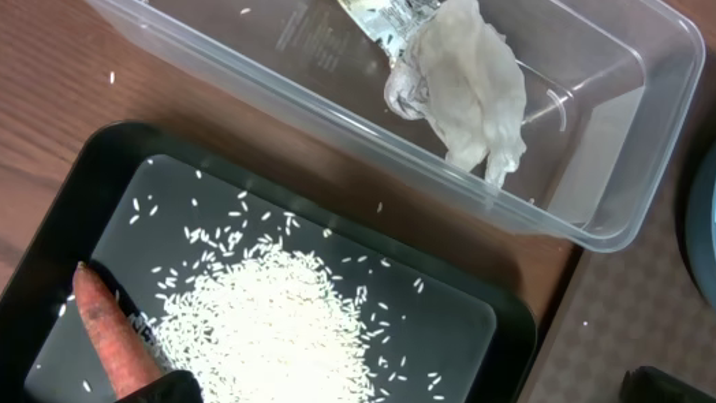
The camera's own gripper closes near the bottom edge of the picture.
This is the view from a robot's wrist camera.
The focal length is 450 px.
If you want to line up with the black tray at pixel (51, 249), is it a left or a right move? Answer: left
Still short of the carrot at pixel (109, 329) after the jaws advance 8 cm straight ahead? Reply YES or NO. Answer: YES
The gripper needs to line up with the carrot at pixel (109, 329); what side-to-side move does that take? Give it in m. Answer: left 0.165
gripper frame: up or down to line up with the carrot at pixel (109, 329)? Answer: down
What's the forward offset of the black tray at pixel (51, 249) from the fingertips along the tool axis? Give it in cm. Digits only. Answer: 13.5
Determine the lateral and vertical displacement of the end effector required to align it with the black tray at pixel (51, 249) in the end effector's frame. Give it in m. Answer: left 0.189; down 0.037
